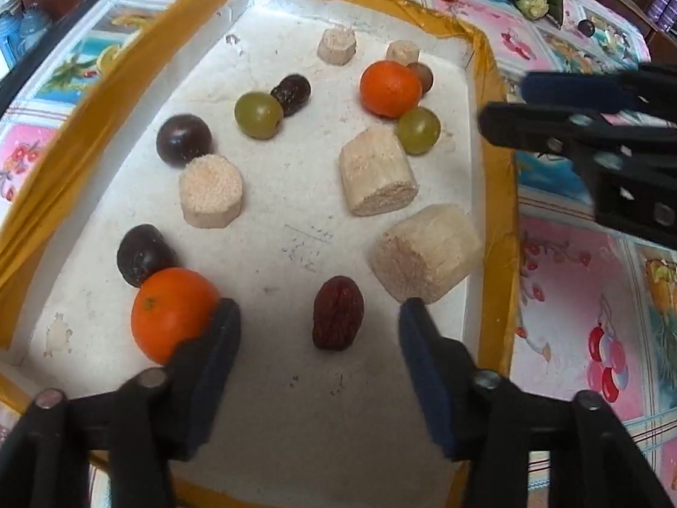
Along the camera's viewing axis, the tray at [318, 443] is 4.6 inches out.
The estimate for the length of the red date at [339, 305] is 1.1 inches.
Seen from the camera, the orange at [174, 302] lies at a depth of 4.5 inches.
